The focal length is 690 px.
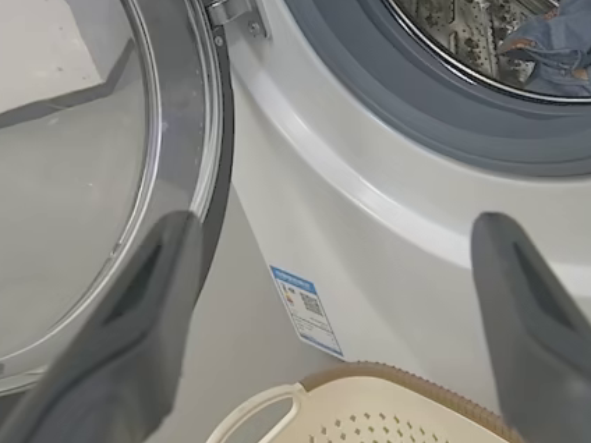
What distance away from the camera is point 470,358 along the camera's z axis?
0.530 metres

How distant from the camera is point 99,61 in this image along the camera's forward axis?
0.422 meters

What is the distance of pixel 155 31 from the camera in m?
0.439

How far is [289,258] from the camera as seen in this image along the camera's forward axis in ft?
2.117

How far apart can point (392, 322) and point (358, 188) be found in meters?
0.135

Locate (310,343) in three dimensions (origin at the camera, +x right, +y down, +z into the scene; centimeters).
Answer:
(1.7, 12.4, 73.0)

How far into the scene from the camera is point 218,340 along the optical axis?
805mm

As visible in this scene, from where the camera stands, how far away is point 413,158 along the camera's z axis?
1.532ft

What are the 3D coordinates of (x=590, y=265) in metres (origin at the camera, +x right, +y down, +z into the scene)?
(0.179, 0.026, 0.412)

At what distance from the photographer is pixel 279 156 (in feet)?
1.791

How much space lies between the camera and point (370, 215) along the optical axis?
50.7 cm

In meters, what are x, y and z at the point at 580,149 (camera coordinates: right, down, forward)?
(0.158, -0.039, 0.369)

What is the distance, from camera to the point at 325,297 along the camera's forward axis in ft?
2.099

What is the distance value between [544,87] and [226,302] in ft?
1.619
